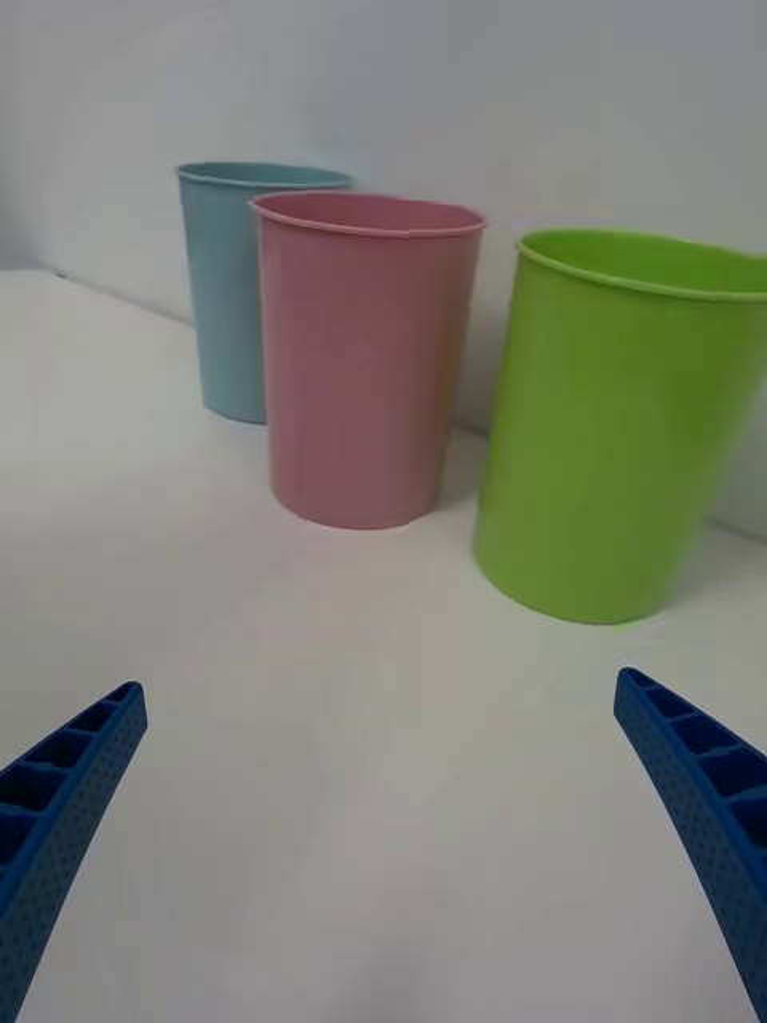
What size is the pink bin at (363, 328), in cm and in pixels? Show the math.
Real span ~ 26.3 cm
Edge pixels: (328, 523), (370, 195)
Span in pixels = sqrt((370 - 328)**2 + (523 - 195)**2) = 331 px
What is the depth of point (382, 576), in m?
0.46
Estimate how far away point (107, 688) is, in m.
0.35
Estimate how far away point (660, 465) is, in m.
0.35
